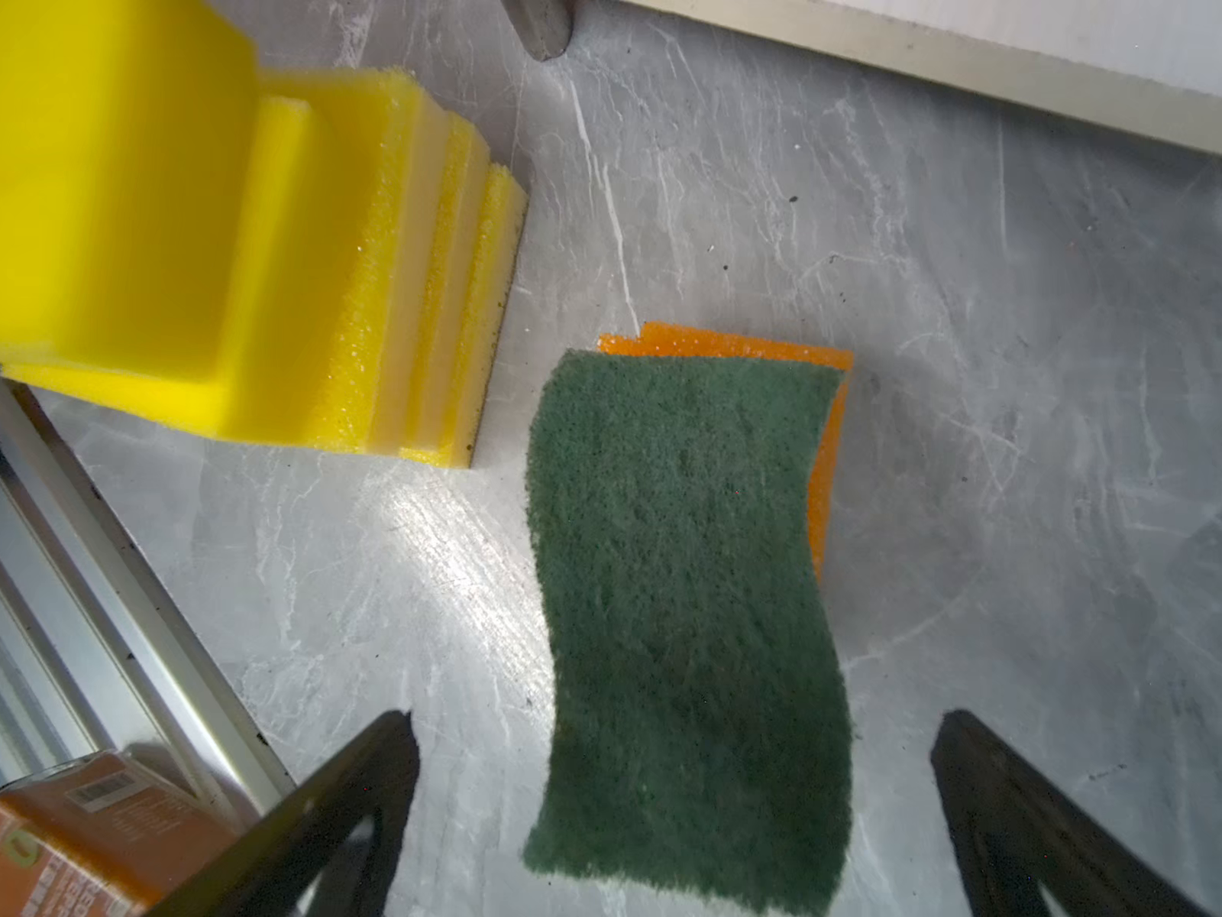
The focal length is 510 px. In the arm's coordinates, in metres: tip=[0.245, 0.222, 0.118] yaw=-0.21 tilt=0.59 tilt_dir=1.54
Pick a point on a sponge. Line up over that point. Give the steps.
Sponge: at (111, 97)
Where the gripper would land: (720, 624)
Offset right in the image ≈ -0.122 m
Offset up in the image ≈ 0.119 m
Image right, in the arm's axes = (cos(yaw), sin(yaw)) = (cos(-0.21), sin(-0.21)) = (0.978, -0.208)
Image up, in the arm's axes = (-sin(yaw), cos(yaw)) = (0.208, 0.978)
Move = offset right · image right + offset up · image up = -0.122 · (0.978, -0.208) + 0.119 · (0.208, 0.978) = (-0.095, 0.142) m
New position = tip + move = (0.245, 0.222) + (-0.095, 0.142) = (0.150, 0.364) m
Distance to move = √((-0.095)² + 0.142²) = 0.171 m
Lined up before the move (within 0.02 m)? 0.171 ≥ 0.02, so no
